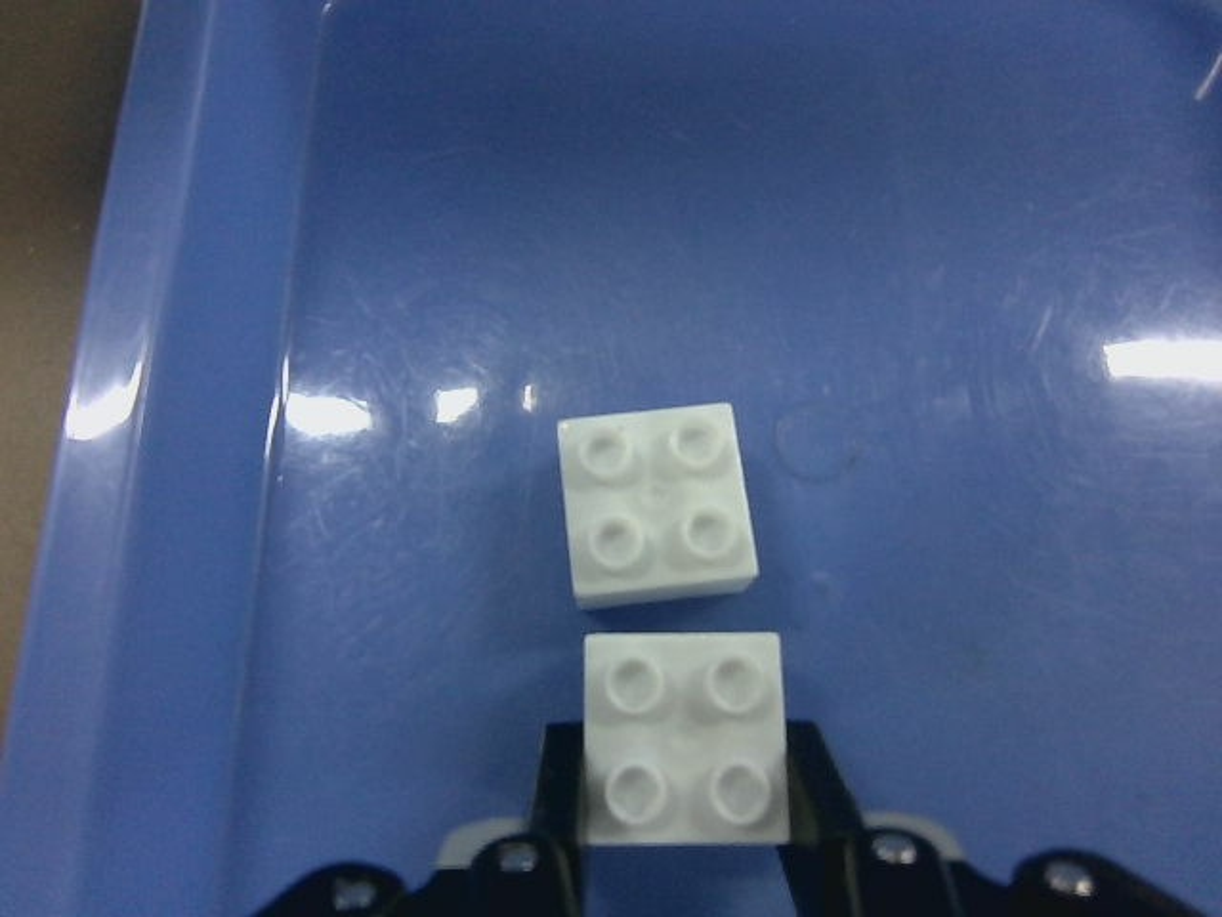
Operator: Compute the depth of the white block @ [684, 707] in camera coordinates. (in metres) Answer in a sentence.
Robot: From where the picture was taken, the white block @ [684, 707] is about 0.138 m away.
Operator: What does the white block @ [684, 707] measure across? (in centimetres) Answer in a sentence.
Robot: A grasp on the white block @ [684, 707] requires a jaw opening of about 3.1 cm.
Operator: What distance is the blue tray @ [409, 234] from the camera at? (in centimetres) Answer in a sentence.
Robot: The blue tray @ [409, 234] is at a depth of 19.0 cm.
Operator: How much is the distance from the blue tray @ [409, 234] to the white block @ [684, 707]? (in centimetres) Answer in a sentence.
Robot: distance from the blue tray @ [409, 234] to the white block @ [684, 707] is roughly 11.6 cm
